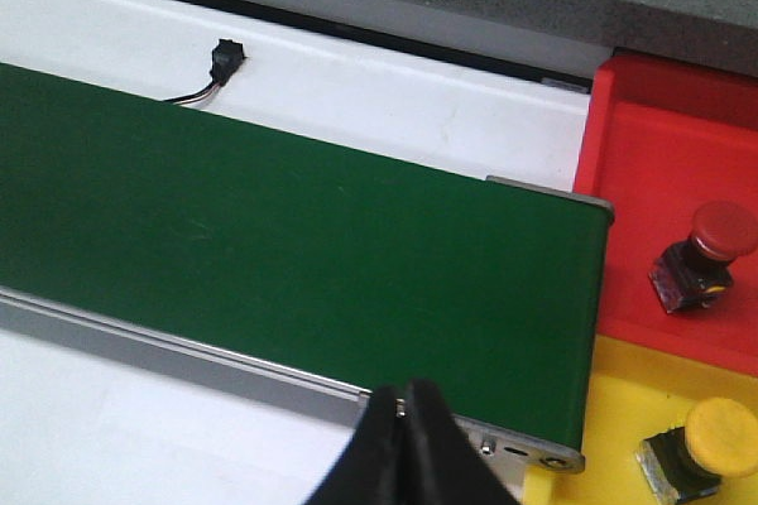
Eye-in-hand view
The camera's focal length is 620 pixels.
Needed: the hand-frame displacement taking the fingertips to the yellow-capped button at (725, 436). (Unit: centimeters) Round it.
right by 15, then down by 11, then forward by 15
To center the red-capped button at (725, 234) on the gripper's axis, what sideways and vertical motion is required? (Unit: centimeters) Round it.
right by 18, then down by 4
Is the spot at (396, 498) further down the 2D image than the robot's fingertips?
yes
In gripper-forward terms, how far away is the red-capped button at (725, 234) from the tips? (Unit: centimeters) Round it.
24
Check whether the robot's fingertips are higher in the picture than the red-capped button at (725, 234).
no
